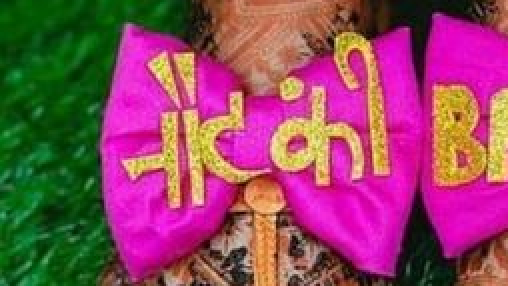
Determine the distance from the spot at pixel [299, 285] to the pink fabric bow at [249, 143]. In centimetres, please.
4.7 cm

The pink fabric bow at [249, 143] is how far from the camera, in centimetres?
97.2 cm

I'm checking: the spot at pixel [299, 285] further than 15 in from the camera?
yes

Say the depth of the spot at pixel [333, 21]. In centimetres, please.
101.0 cm

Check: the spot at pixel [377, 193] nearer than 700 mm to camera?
no

